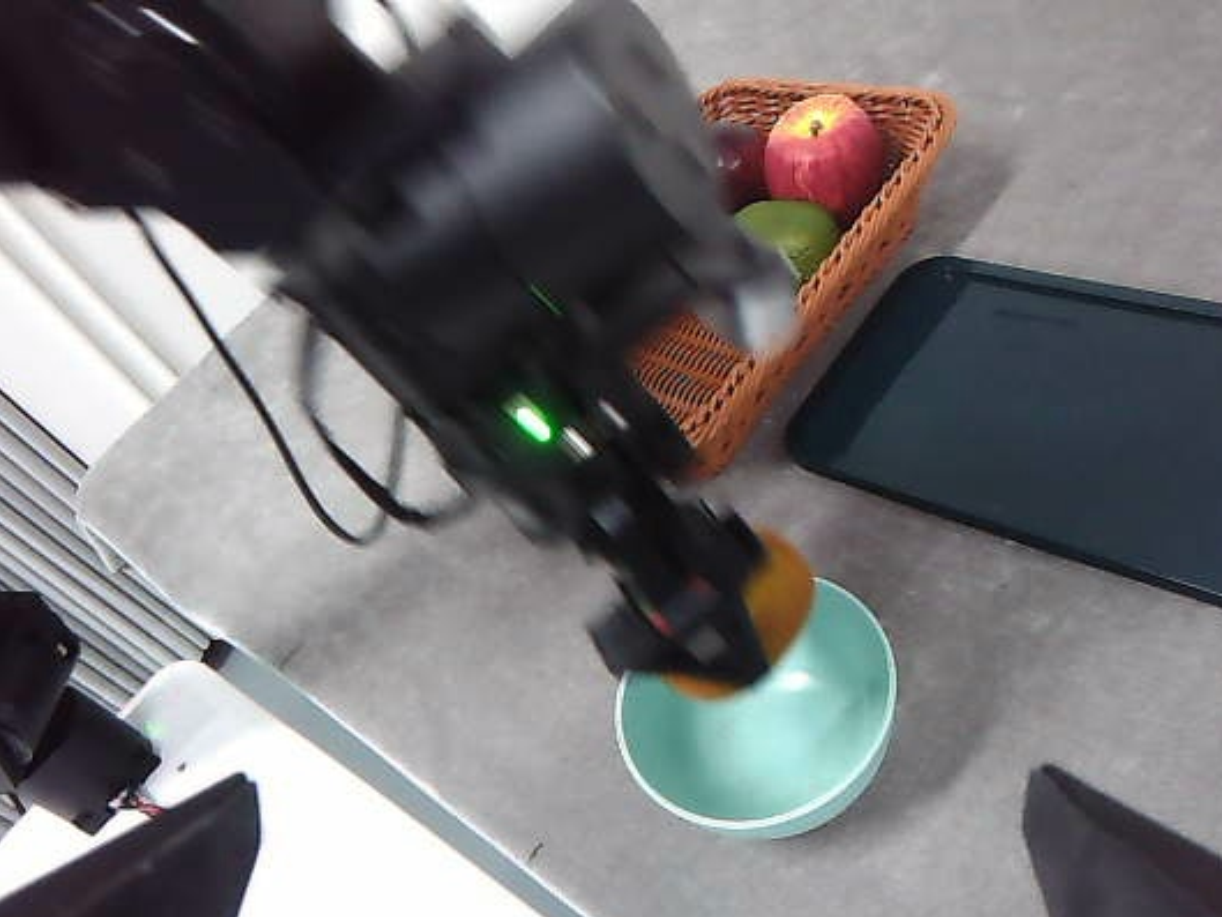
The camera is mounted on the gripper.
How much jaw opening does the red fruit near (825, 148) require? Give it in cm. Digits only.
7.0

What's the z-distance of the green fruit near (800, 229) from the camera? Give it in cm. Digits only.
58.7

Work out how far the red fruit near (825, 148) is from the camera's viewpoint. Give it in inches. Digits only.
23.3

